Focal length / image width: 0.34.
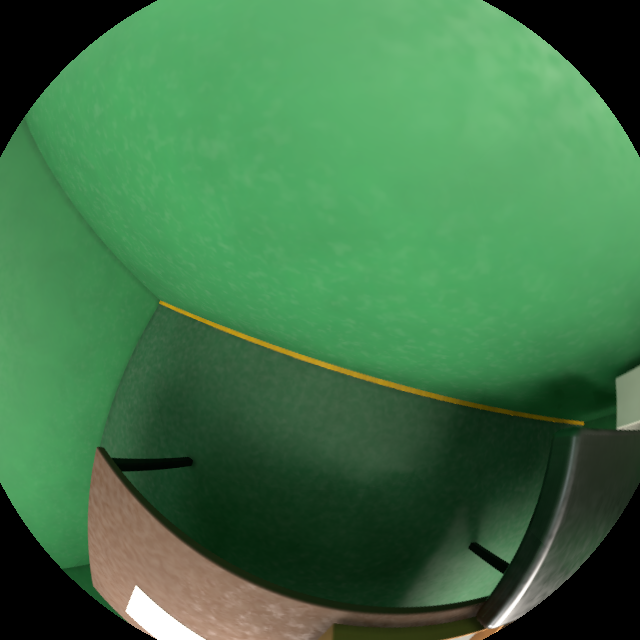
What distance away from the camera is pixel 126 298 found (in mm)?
1311

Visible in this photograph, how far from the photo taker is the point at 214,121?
0.773ft

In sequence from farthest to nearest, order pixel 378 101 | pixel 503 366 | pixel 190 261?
pixel 190 261
pixel 503 366
pixel 378 101

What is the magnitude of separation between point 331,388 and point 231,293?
773mm

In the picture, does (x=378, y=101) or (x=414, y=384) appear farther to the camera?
(x=414, y=384)

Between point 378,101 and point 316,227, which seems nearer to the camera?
point 378,101

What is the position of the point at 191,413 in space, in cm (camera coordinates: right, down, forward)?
(-87.8, 63.9, 120.2)

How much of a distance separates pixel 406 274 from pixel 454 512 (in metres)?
1.45

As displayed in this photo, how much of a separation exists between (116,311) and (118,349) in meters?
0.34

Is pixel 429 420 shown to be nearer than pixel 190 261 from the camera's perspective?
No

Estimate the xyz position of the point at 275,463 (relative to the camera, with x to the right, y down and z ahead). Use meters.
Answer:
(-0.257, 0.828, 1.040)

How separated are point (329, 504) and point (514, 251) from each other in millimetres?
1353

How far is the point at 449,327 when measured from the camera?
540 millimetres

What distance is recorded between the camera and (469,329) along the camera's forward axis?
50.8 centimetres

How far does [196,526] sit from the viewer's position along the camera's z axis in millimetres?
799

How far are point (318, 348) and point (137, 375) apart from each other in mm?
1622

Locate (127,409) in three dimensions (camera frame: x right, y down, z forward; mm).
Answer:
(-1643, 764, 1211)

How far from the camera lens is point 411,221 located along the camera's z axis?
324mm

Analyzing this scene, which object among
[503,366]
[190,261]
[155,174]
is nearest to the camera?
[155,174]

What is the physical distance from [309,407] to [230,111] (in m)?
1.30

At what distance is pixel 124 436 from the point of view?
1.10m

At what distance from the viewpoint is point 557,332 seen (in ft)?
1.09

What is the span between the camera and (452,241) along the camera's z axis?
1.047 feet
